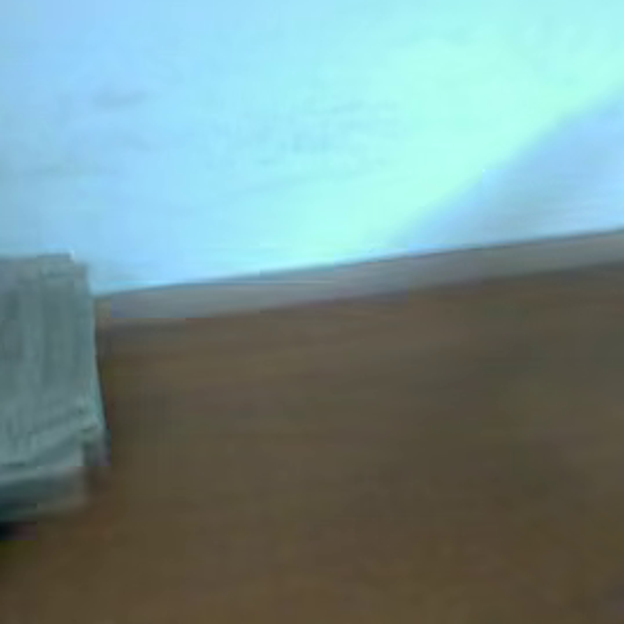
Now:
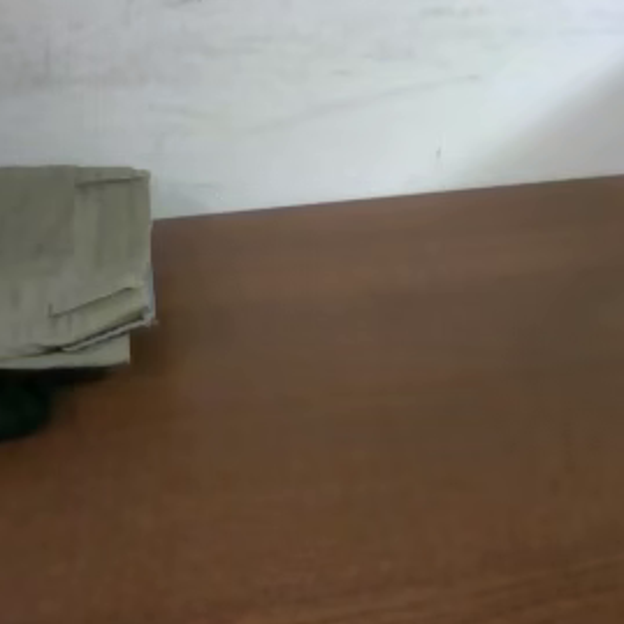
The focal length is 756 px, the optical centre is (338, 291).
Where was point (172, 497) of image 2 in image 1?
[128, 602]
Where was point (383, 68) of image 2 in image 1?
[302, 158]
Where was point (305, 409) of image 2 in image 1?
[238, 507]
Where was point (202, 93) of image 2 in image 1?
[134, 184]
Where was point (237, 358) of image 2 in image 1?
[177, 453]
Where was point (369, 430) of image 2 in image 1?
[294, 527]
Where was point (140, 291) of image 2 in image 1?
[89, 407]
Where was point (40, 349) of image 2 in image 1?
[3, 466]
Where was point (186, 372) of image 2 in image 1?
[132, 469]
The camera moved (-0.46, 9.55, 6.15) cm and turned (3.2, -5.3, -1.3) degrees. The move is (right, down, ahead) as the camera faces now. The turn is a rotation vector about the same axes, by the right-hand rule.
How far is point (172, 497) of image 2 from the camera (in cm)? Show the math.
In image 1: (128, 602)
Lens distortion: small
Without the rotation = (128, 602) rotated by (-3.2, 5.3, 1.3) degrees = (190, 641)
Shift in y = 641 − 497 = 144 px
Pixels from centre = 641 − 291 = 350 px
Depth = (focal length × move down − pixels from centre × move ahead) / shift = (756 × 9.55 − 350 × 6.15) / 144 = (7219.8 − 2152.5) / 144 = 5067.3 / 144 = 35.2 cm
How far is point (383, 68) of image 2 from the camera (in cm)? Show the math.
In image 1: (302, 158)
Lens distortion: small
Without the rotation = (302, 158) rotated by (-3.2, 5.3, 1.3) degrees = (375, 201)
Shift in y = 201 − 68 = 133 px
Pixels from centre = 201 − 291 = -90 px
Depth = (focal length × move down − pixels from centre × move ahead) / shift = (756 × 9.55 − (-90) × 6.15) / 133 = (7219.8 − (-553.5)) / 133 = 7773.3 / 133 = 58.4 cm
